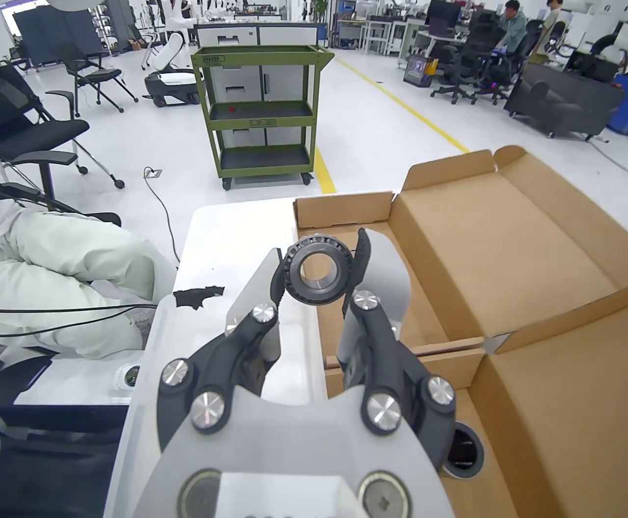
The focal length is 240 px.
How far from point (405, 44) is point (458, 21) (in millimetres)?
892

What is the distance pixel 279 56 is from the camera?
108.6 centimetres

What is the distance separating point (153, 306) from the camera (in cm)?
67.5

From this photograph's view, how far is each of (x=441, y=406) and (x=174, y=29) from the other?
3438 millimetres

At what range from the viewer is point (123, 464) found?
0.606ft

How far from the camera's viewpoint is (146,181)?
162.4 cm

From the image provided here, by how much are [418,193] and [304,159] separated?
123.6 cm

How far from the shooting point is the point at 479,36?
93.02 inches

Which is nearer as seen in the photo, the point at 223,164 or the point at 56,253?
the point at 56,253

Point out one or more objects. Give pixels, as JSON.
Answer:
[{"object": "dark steel tapered roller bearing", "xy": [316, 288]}]

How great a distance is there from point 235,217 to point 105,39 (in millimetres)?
5765

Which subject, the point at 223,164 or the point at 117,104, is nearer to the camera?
the point at 223,164

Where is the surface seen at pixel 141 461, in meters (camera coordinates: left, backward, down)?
(0.190, -0.249, 0.248)

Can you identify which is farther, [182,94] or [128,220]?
[182,94]

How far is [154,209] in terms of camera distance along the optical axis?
4.676 feet

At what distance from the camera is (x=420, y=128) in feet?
7.284

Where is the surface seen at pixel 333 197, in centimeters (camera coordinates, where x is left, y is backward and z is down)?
(-5.5, -46.6, -10.2)

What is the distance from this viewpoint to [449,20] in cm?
273.0
